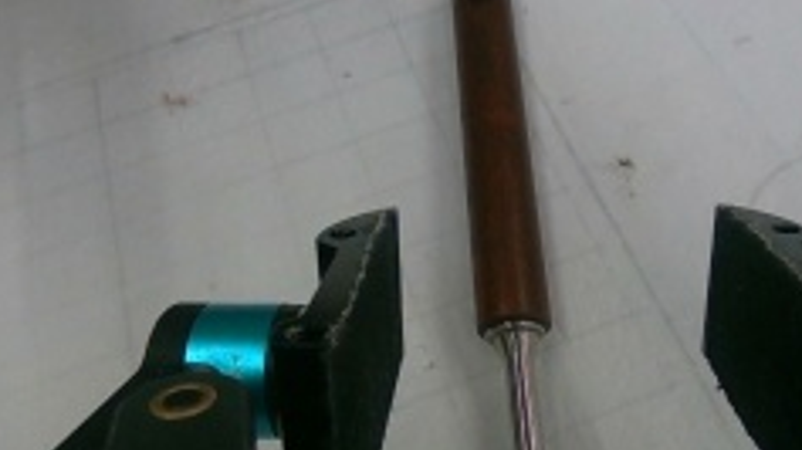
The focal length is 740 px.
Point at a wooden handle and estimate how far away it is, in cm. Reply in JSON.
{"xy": [509, 265], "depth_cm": 16.9}
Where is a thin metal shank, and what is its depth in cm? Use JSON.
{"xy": [512, 336], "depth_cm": 16.4}
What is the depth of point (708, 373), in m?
0.168
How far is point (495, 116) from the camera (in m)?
0.192
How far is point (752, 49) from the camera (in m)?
0.214
